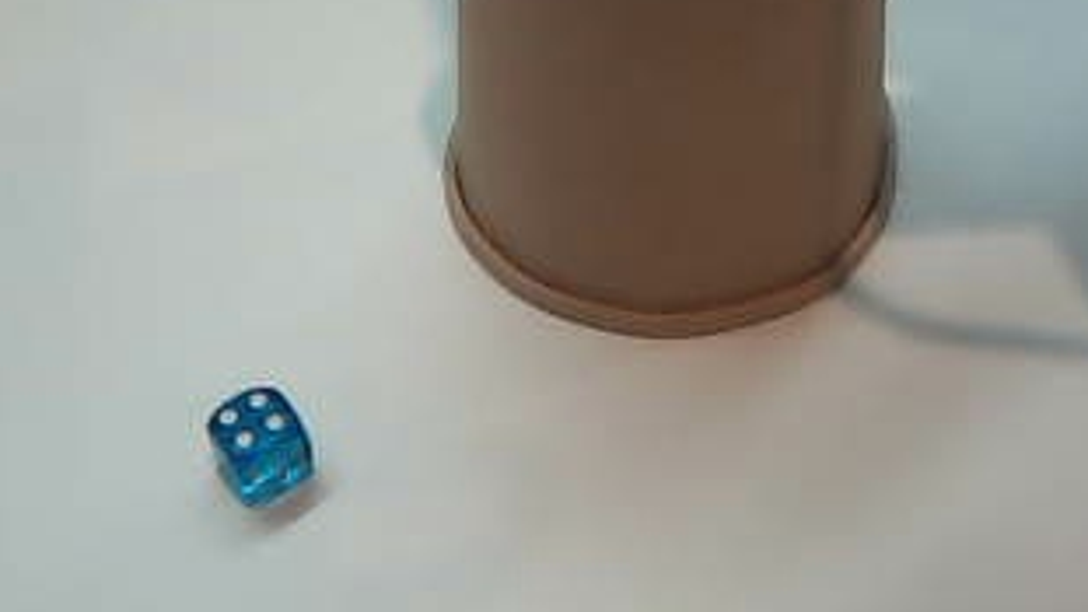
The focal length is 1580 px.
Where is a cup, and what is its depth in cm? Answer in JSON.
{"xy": [673, 12], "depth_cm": 20.3}
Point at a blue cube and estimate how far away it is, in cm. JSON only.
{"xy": [264, 445], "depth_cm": 21.9}
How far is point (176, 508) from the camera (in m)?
0.227
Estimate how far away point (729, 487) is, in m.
0.220
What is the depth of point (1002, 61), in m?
0.271
